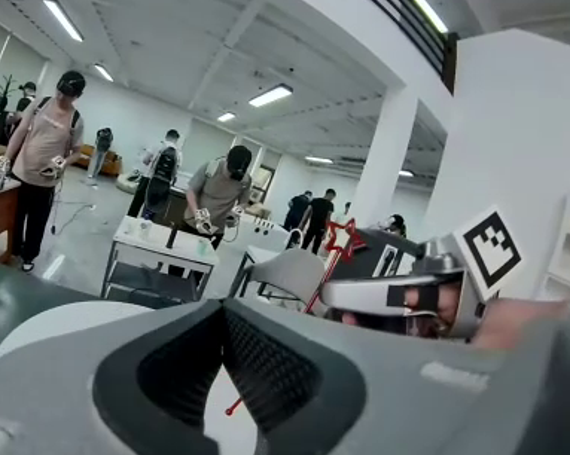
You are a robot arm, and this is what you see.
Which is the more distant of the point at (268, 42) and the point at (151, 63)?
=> the point at (151, 63)
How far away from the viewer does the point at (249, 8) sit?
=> approx. 1.31 m
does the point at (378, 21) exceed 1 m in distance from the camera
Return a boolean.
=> true
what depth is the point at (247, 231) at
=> approx. 4.30 m
